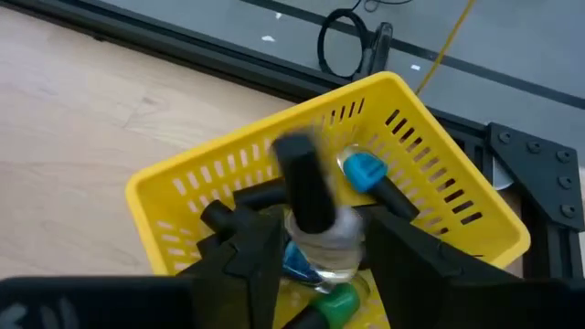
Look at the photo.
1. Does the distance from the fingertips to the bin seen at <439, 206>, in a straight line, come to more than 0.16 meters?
no
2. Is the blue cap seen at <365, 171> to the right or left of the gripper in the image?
right
